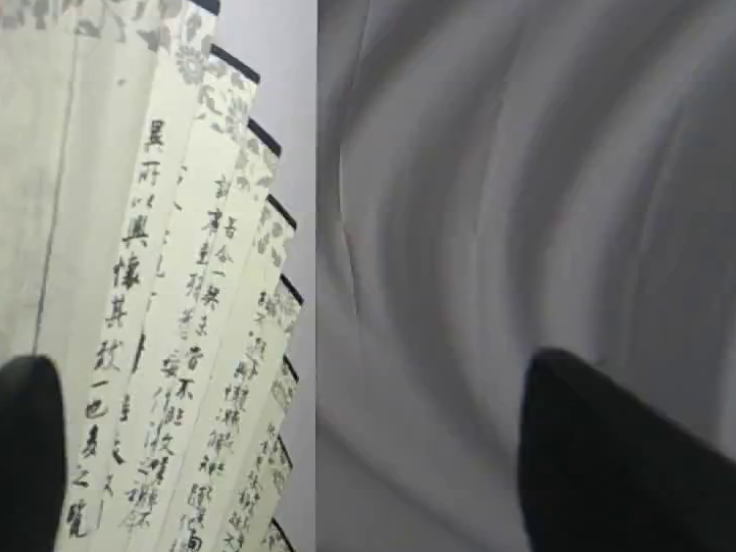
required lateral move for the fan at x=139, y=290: left
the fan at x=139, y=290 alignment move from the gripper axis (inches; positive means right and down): -1.6, 1.6
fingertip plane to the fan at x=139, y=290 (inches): 5.0
